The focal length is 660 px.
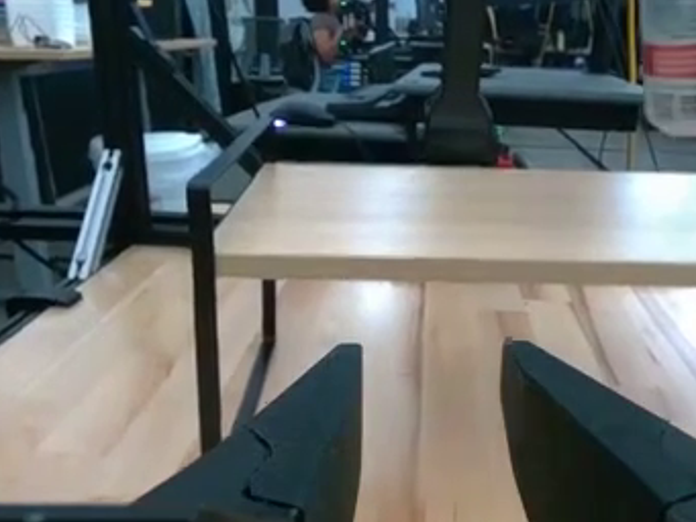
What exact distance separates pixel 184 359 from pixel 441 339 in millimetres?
205

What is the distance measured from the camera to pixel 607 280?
30.7cm

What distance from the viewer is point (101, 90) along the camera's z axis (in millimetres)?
703

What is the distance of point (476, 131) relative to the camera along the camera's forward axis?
2.177ft

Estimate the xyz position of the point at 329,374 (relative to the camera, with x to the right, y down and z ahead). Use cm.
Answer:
(-0.2, 1.6, 9.1)

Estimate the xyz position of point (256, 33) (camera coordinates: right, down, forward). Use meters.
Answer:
(-0.557, -1.392, 4.047)

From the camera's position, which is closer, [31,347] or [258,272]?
[258,272]

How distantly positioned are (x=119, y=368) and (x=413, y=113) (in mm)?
756

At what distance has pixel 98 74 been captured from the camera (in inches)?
27.49

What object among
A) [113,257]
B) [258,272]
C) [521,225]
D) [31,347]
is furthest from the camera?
[113,257]

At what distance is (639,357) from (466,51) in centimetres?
32.9

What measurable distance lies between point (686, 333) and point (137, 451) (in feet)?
1.47

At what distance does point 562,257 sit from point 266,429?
0.26m

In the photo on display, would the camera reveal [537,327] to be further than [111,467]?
Yes

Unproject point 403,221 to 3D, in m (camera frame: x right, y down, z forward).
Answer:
(0.030, -0.022, 0.356)

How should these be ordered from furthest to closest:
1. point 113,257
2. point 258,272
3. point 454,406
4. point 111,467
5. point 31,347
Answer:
point 113,257 → point 31,347 → point 454,406 → point 111,467 → point 258,272

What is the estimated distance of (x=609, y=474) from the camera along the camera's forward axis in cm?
6.8

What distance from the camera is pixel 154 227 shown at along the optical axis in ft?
2.52

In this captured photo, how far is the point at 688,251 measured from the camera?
12.42 inches

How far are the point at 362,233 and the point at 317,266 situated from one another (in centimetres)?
4.0

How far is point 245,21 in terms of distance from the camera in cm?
402.2

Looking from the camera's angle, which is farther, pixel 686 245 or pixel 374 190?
pixel 374 190

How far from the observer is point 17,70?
2.19 metres
